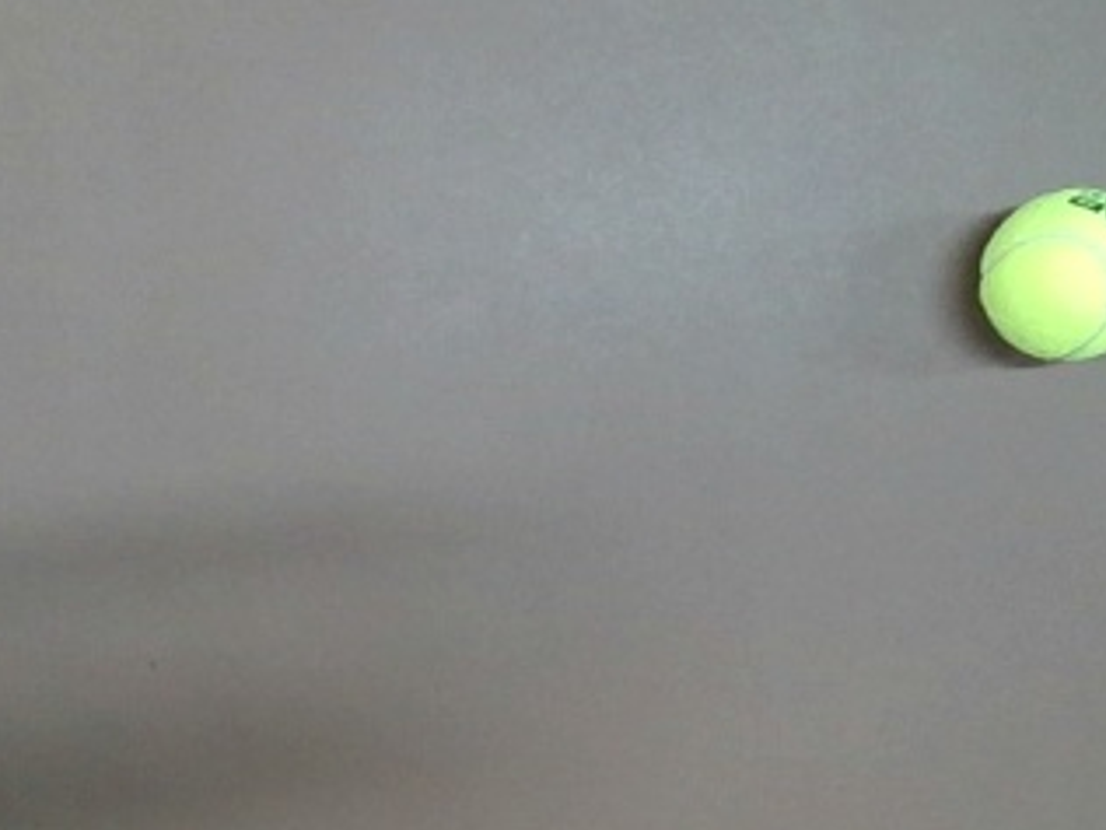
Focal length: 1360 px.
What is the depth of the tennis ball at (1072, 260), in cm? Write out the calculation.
Physical size: about 6.5 cm
Edge pixels: (1072, 190), (1072, 358)
Apparent size = 358 - 190 = 168 px
Distance from the camera = focal length * physical size / apparent size = 1360 * 6.5 / 168 = 52.6 cm
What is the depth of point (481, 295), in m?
0.577
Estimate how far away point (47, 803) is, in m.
0.619
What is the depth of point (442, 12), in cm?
55.8
